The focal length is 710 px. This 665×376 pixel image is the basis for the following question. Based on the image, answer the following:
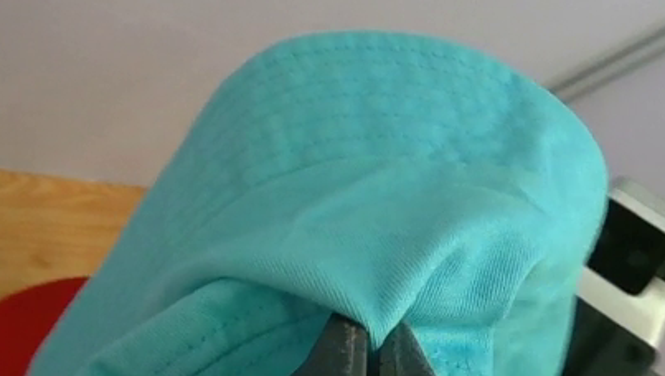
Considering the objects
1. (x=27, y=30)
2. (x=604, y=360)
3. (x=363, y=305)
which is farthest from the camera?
(x=27, y=30)

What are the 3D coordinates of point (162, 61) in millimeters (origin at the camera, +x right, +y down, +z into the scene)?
(-132, -98, 577)

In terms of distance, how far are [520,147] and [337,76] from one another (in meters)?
0.046

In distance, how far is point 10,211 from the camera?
0.636m

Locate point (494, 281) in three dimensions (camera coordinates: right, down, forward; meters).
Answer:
(0.034, 0.019, 0.145)

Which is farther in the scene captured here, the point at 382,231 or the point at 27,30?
the point at 27,30

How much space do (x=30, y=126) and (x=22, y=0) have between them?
0.163m

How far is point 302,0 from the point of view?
56.0 centimetres

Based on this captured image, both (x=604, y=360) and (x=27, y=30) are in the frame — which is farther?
(x=27, y=30)

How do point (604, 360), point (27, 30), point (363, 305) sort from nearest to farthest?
1. point (363, 305)
2. point (604, 360)
3. point (27, 30)

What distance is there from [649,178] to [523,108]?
0.728 metres

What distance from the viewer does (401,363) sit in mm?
108

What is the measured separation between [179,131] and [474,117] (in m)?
0.555

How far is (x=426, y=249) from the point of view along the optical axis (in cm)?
13.7

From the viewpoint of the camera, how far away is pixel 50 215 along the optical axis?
2.197 feet

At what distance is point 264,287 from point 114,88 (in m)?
0.493

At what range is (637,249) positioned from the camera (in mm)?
312

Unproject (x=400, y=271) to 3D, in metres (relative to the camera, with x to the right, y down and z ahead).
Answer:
(0.013, 0.016, 0.132)

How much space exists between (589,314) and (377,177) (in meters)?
0.192

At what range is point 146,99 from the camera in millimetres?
618

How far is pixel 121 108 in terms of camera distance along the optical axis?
0.622m

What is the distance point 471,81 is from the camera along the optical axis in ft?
0.564
